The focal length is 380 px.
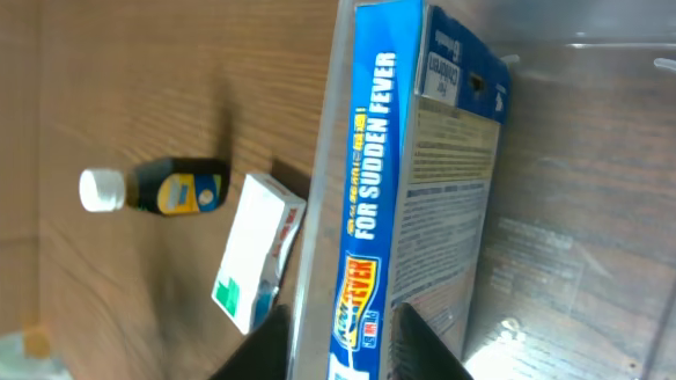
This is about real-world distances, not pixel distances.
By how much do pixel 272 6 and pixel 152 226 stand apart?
11.70 inches

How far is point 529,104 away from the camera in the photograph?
0.614ft

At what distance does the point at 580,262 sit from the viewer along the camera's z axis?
0.18m

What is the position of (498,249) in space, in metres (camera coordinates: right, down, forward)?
(0.086, 0.032, 0.199)

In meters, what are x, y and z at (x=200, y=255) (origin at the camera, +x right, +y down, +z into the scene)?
(-0.141, 0.067, 0.386)

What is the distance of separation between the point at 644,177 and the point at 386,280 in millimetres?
128

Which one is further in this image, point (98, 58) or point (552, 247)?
point (98, 58)

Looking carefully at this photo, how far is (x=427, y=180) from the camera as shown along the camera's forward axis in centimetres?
13.4

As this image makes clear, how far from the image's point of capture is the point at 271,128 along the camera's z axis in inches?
12.17

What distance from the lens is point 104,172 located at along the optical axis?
0.909 feet

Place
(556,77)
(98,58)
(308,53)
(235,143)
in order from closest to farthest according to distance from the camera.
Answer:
(556,77), (308,53), (235,143), (98,58)

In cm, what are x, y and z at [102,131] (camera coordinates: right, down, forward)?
(-33.6, -8.4, 53.9)

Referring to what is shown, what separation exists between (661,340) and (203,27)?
1.336 feet

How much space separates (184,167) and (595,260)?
0.29 metres

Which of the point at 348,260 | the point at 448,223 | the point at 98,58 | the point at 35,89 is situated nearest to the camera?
the point at 348,260

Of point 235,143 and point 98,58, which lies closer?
point 235,143

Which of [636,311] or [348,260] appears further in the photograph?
[636,311]

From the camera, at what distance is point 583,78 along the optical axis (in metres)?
0.17

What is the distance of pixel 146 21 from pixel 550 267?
477 millimetres

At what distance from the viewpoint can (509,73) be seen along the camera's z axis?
0.629 feet

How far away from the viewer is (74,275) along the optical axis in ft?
2.14

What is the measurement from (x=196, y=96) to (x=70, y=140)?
1.288 feet

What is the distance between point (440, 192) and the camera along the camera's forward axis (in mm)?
145
